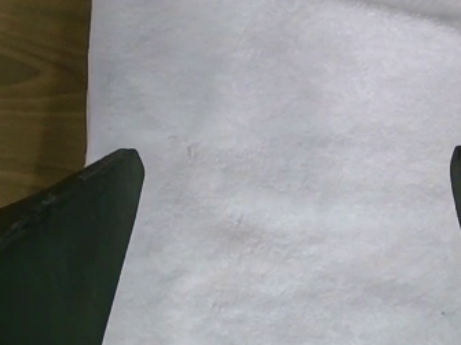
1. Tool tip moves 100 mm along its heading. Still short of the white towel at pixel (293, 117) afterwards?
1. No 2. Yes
1. No
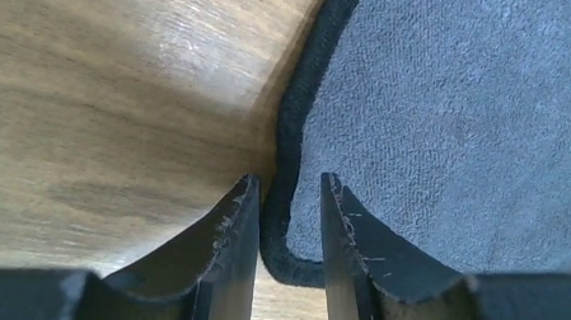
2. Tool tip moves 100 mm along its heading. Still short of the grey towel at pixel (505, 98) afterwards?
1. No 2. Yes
1. No
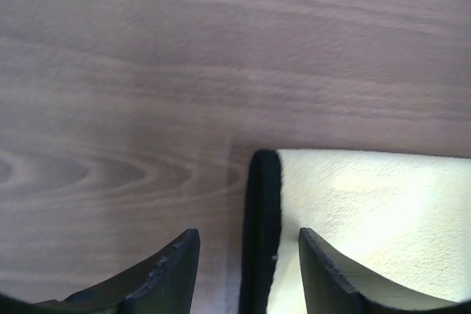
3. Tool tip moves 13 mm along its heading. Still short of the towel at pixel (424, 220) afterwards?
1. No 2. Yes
2. Yes
